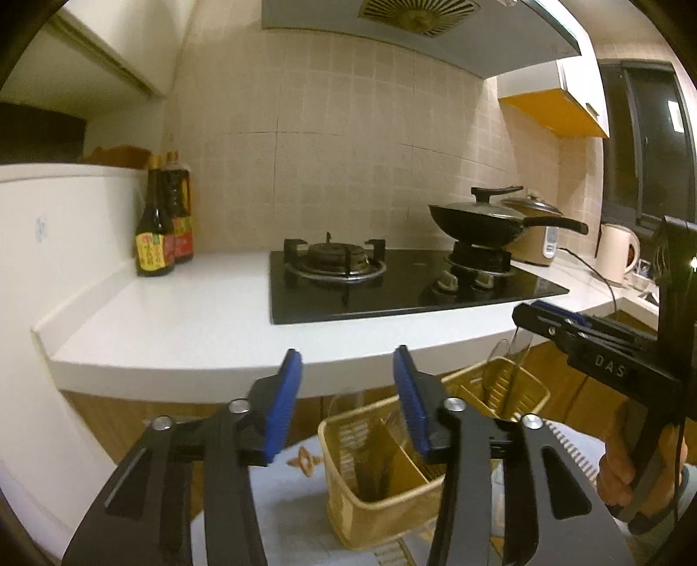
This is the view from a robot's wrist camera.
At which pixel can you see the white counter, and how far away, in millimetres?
x=183, y=322, 319 mm
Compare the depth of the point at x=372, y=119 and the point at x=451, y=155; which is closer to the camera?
point at x=372, y=119
